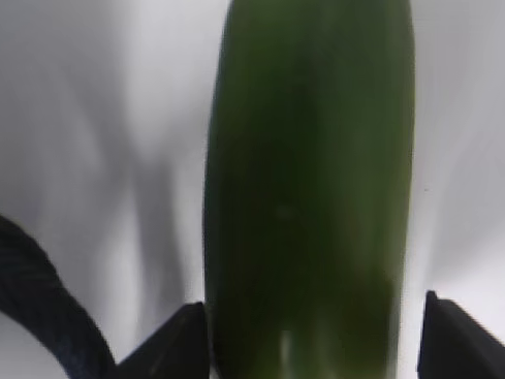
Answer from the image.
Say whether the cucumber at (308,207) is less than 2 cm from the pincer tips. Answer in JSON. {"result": false}
